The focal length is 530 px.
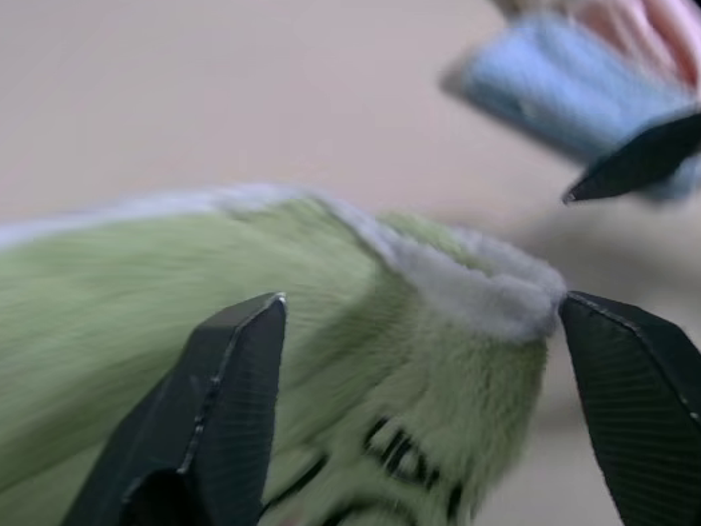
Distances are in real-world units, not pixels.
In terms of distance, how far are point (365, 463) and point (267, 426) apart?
3.2cm

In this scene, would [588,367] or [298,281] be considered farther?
[298,281]

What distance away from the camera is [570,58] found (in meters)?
0.356

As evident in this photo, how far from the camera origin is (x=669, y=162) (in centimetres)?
18.2

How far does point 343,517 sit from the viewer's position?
10.9 cm

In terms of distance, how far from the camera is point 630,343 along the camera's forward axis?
0.248 ft

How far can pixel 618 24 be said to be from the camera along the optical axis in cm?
42.9

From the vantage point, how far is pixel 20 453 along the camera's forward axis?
0.105 m

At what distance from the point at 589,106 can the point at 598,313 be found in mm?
273

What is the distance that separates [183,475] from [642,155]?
184 mm

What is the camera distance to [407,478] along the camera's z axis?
4.36 inches

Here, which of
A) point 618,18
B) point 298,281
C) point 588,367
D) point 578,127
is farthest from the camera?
point 618,18

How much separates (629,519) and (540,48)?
0.360 metres

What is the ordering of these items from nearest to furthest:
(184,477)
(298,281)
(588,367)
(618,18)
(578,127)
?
(184,477) < (588,367) < (298,281) < (578,127) < (618,18)

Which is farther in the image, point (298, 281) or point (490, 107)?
point (490, 107)

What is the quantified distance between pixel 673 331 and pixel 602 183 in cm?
12.1

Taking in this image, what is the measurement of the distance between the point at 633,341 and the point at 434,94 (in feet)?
0.947

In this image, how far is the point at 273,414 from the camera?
3.68 inches

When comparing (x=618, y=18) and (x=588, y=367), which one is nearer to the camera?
(x=588, y=367)

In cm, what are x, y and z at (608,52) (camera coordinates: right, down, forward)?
(19.0, -15.6, 37.9)

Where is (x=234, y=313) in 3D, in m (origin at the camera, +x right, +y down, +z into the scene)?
(-0.019, 0.008, 0.088)

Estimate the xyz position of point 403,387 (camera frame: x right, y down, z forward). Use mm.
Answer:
(12, 28, 117)

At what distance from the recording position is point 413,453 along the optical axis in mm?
112
